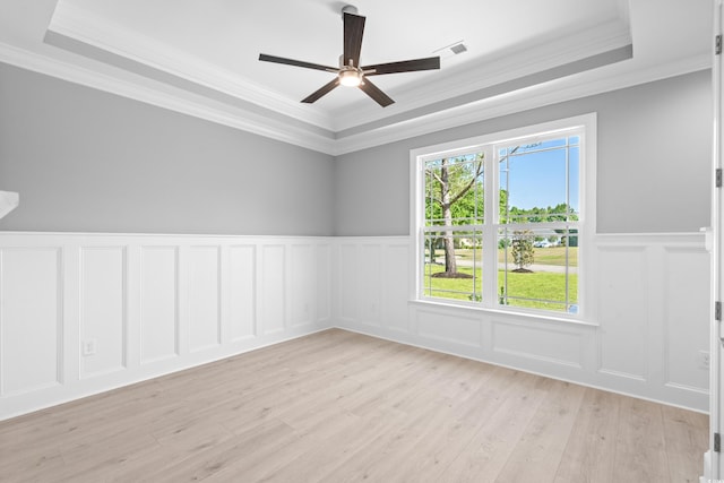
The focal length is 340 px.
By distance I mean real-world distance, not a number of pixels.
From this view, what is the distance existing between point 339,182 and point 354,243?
37.9 inches

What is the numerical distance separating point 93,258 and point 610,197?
4443 mm

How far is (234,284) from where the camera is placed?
3.90m

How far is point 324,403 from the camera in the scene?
8.91 feet

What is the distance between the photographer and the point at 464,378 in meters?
3.20

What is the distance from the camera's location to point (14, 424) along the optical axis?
2391 mm

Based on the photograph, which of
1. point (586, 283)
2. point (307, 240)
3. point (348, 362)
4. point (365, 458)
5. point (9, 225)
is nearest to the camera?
point (365, 458)

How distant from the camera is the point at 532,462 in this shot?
201cm

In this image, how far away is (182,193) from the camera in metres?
3.51

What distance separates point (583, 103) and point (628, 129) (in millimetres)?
440

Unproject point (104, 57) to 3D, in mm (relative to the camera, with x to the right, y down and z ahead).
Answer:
(-2048, -1467, 2732)

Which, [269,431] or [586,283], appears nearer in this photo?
[269,431]

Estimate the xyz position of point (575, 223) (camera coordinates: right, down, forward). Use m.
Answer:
(1.99, -0.17, 3.21)

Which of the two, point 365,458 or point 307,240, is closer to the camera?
point 365,458

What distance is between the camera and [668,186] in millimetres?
2717

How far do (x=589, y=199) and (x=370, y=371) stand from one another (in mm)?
2568

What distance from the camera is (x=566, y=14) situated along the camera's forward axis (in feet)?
8.39

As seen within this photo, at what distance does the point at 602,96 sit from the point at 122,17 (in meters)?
3.92

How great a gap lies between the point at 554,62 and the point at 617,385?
110 inches

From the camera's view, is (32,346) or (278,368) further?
(278,368)

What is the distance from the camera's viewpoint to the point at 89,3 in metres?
2.41

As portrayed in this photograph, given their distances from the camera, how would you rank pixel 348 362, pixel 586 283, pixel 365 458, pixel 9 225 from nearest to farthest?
pixel 365 458 < pixel 9 225 < pixel 586 283 < pixel 348 362

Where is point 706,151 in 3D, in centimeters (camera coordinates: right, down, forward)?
(259, -68, 258)
